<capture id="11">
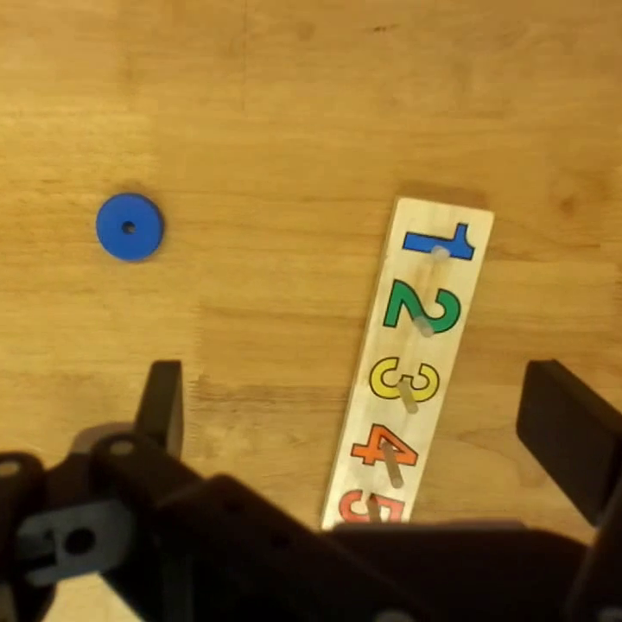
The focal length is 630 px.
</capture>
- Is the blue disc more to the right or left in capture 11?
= left
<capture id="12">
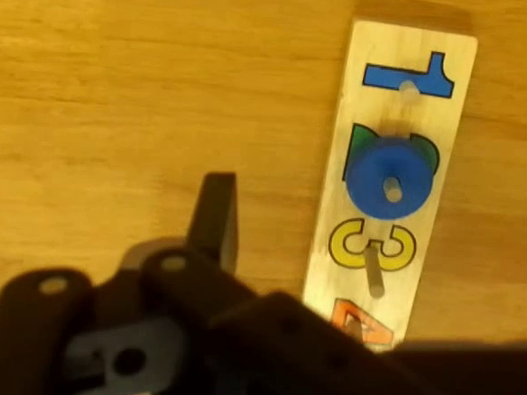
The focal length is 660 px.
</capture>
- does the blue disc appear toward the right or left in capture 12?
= right
